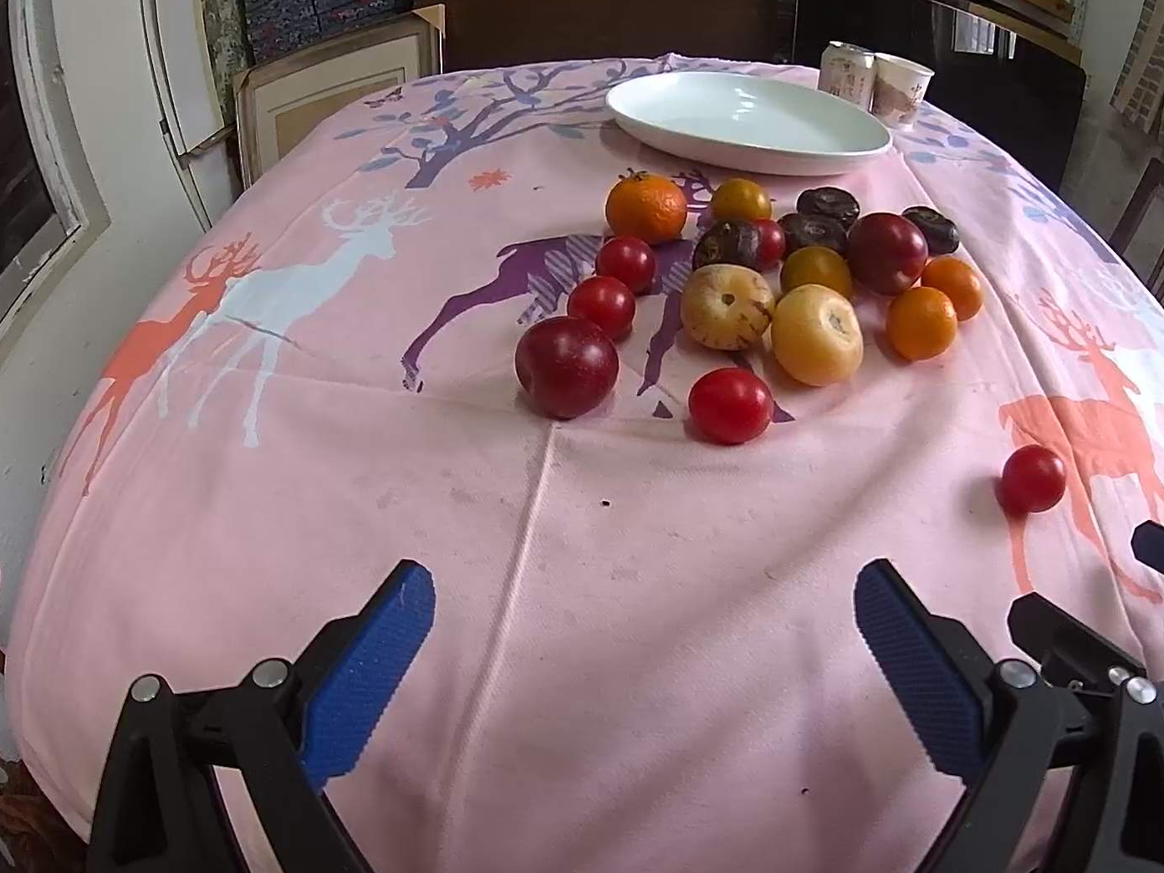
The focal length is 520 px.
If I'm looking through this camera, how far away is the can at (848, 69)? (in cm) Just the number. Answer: 43.2
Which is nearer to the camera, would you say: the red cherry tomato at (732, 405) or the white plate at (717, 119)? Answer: red cherry tomato
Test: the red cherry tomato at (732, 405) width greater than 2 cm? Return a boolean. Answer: true
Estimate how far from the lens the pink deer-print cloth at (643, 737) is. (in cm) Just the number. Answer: 12.3
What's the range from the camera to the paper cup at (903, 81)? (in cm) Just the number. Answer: 42.4
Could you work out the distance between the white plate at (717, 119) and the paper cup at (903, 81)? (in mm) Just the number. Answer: 236
